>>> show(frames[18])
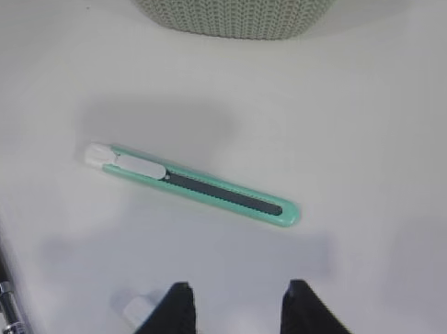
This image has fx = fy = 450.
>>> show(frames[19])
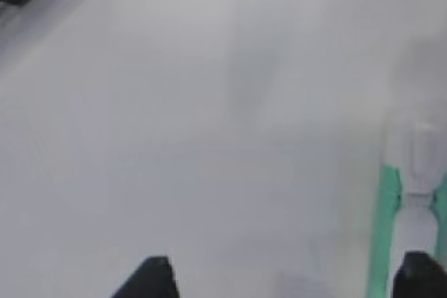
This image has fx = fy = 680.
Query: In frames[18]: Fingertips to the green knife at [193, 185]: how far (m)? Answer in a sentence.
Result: The green knife at [193, 185] is located 0.147m from the end effector's fingertips.
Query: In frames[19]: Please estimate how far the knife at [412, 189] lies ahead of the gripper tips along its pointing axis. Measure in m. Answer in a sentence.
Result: The fingertips would draw even with the knife at [412, 189] after a forward move of 0.019m.
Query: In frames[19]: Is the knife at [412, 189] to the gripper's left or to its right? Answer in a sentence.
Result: To line up with the knife at [412, 189], the gripper must shift right.
